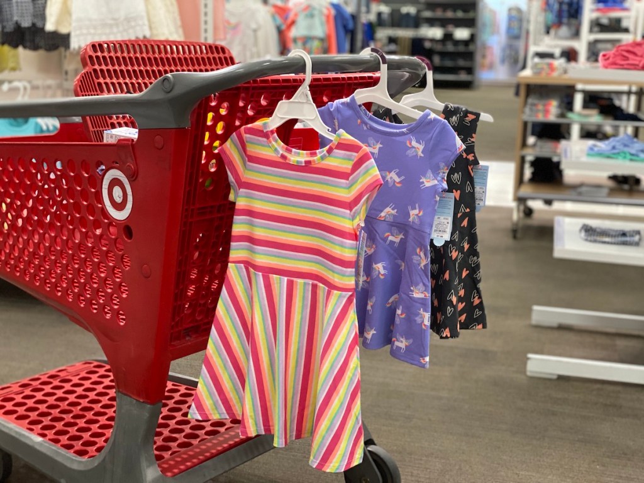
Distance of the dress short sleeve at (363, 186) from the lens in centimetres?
185
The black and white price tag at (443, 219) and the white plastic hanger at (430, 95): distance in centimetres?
30
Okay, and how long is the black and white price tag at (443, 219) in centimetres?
10
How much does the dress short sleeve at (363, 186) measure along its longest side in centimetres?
13
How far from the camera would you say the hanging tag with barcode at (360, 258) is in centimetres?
206
